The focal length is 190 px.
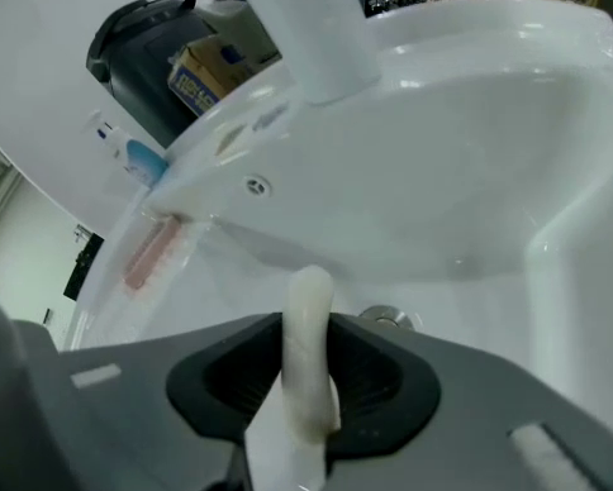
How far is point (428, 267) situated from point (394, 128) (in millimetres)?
135

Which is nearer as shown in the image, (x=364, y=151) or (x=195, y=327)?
(x=364, y=151)

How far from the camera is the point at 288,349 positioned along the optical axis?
0.098 metres

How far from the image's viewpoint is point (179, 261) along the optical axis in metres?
0.206

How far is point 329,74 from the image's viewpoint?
0.256 feet

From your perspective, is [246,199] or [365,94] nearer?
[365,94]

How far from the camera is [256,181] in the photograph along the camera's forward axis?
0.155 metres

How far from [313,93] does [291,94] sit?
2.25 inches

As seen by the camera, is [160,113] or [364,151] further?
[160,113]

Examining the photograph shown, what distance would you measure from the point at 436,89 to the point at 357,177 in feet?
0.235

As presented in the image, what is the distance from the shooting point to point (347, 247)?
18.7 centimetres

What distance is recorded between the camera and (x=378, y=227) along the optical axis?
0.154 m

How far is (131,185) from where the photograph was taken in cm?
30.4

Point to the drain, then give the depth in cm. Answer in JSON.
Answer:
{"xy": [381, 316], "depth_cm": 18.2}

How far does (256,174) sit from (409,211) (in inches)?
4.94

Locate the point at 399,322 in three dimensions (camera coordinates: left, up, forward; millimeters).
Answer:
(-90, -76, 172)

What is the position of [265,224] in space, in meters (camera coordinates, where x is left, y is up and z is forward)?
(0.045, 0.022, 0.204)

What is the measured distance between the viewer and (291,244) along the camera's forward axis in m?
0.216

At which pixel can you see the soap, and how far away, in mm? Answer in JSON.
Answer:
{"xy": [305, 314], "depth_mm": 100}
